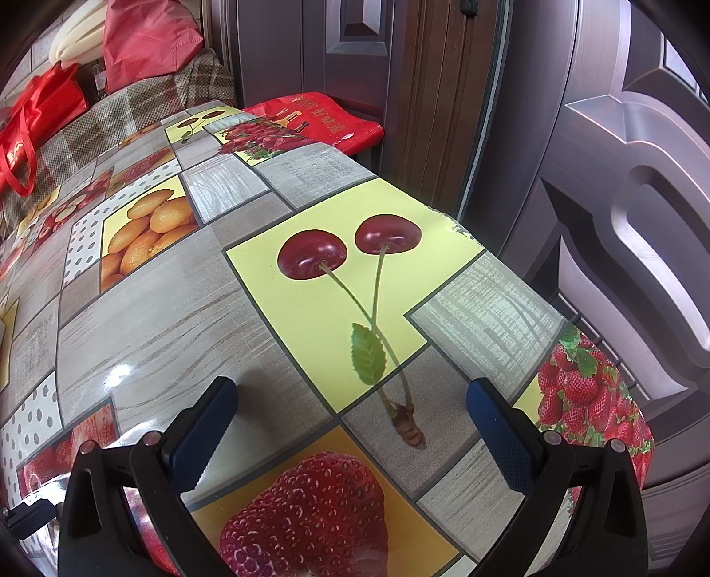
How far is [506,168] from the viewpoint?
32.0cm

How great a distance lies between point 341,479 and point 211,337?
0.297 ft

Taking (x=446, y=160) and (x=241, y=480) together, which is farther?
(x=446, y=160)

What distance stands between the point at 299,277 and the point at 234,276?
3.9 cm

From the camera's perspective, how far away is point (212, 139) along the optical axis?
0.872 ft

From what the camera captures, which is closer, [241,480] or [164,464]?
[164,464]

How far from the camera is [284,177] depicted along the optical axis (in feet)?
0.653

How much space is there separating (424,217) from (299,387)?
127 millimetres

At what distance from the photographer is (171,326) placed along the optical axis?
0.415 feet

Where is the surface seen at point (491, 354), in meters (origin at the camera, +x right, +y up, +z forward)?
(0.065, -0.025, 0.116)

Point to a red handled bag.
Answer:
(31,129)

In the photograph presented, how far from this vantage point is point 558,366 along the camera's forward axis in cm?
10.8

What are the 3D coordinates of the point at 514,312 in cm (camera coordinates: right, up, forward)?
(8.6, -0.6, 12.8)

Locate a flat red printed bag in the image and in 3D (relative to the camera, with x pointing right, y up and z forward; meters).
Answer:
[320, 119], at (-0.071, 0.399, 0.504)

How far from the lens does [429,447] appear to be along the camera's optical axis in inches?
3.81

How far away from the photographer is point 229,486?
8.4 cm

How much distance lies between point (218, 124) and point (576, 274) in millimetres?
584

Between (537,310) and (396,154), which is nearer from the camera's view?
(537,310)

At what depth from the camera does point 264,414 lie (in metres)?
0.105
